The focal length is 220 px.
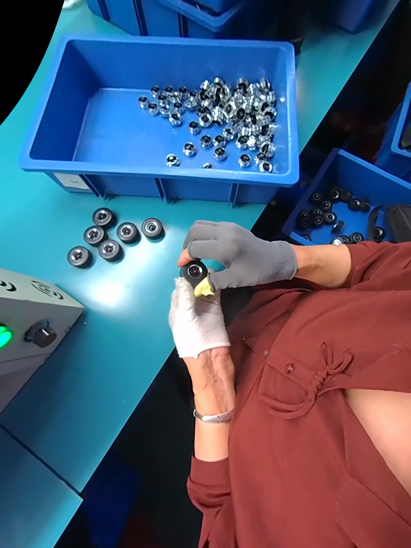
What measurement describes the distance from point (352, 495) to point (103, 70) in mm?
720

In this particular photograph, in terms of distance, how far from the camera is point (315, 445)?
7.47 inches

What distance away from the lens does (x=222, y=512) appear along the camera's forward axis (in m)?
0.272

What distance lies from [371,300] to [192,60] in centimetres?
54.2

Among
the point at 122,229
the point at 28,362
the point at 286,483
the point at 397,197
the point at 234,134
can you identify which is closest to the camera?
the point at 286,483

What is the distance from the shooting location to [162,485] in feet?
2.455

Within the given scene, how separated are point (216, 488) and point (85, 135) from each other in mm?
645

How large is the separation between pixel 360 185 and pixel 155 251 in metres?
0.627

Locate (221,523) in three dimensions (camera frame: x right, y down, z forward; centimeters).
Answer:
(1.9, 28.9, 26.0)

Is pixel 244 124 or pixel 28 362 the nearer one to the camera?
pixel 28 362

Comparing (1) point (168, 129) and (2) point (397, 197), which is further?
(2) point (397, 197)

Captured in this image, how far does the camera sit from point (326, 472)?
0.173 meters

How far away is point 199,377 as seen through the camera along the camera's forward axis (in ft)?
0.998

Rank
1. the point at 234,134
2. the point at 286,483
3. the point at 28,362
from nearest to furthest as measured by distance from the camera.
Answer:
the point at 286,483 → the point at 28,362 → the point at 234,134

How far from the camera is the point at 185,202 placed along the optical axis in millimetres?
443

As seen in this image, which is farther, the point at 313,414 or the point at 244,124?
the point at 244,124

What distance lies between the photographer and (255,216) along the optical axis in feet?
1.478

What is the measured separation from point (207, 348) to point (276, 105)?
0.480 metres

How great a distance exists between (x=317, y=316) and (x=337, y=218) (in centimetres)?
51.1

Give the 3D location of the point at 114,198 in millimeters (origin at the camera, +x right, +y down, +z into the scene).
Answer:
(-181, -150, 444)

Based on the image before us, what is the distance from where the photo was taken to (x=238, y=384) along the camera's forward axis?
1.110 ft

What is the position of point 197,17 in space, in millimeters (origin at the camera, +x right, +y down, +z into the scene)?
(-14, -474, 415)

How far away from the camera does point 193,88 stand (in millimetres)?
500
